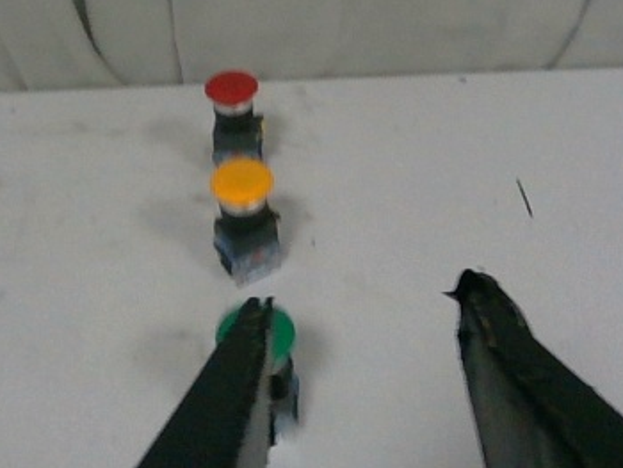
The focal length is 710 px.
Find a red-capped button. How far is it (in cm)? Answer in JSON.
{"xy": [232, 88], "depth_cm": 50.0}
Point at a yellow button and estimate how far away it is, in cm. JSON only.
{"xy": [244, 180], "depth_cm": 42.2}
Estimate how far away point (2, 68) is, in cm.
61.6
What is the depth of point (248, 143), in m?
0.519
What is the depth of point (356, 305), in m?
0.440
